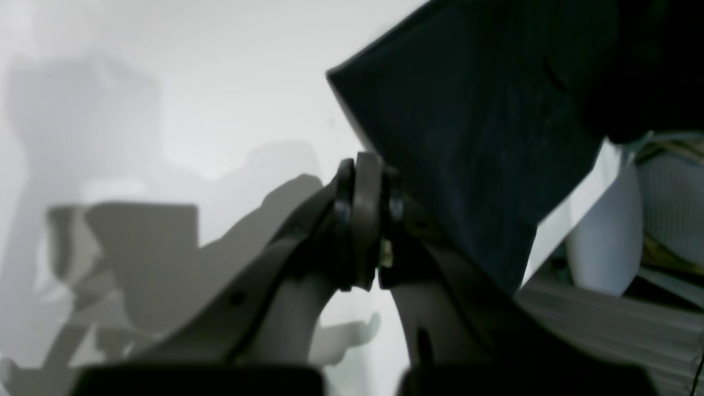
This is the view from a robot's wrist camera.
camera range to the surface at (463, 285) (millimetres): 66
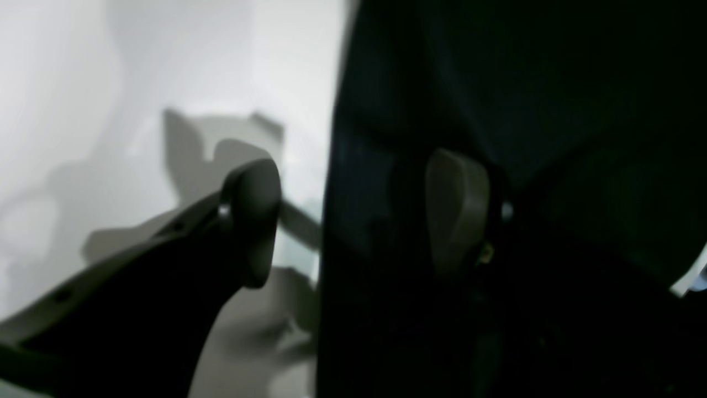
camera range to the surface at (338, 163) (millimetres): 124
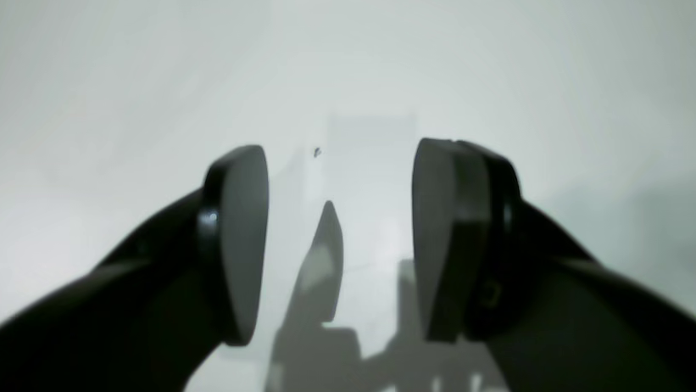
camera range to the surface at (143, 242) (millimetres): 80
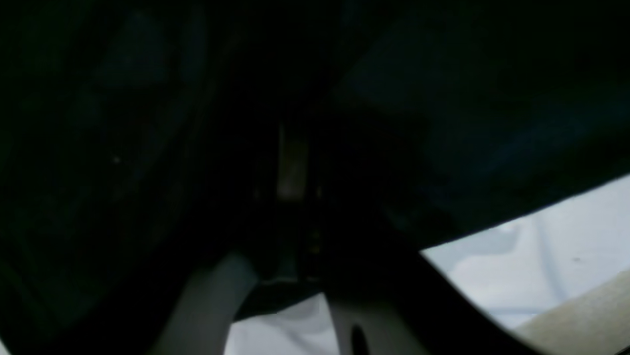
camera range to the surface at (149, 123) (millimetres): 112
